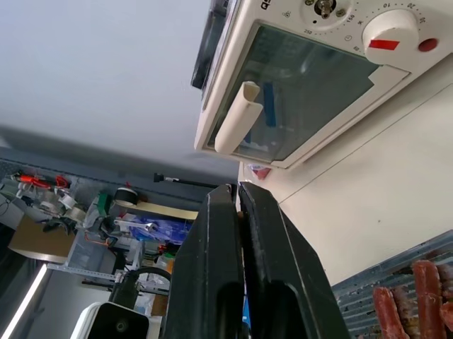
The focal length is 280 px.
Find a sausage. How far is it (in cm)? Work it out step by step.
Position in the image: (384, 318)
Opposite edges: (377, 318), (397, 311)
Apparent span = sqrt((397 - 377)^2 + (318 - 311)^2) = 21 px
True span ≈ 1.7 cm
Distance from the camera = focal length * true span / apparent span = 280 * 1.7 / 21 = 22.7 cm
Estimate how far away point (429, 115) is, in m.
0.259
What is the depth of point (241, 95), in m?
0.281
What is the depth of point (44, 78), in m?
0.916
